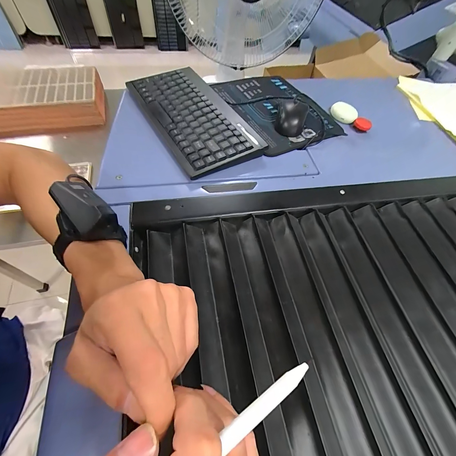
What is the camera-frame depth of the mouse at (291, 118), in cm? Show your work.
Edges: (296, 99), (285, 136)
Physical span parallel to the image plane ≈ 7.8 cm
Span in the image = sqrt((296 - 285)^2 + (136 - 99)^2) = 39 px
Focal length ≈ 220 px
Distance from the camera = focal length * physical span / span in the image = 220 * 7.8 / 39 = 44.0 cm
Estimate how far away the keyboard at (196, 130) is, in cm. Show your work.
Edges: (125, 84), (267, 146)
Physical span parallel to the image plane ≈ 28.9 cm
Span in the image = sqrt((267 - 125)^2 + (146 - 84)^2) = 155 px
Distance from the camera = focal length * physical span / span in the image = 220 * 28.9 / 155 = 41.0 cm
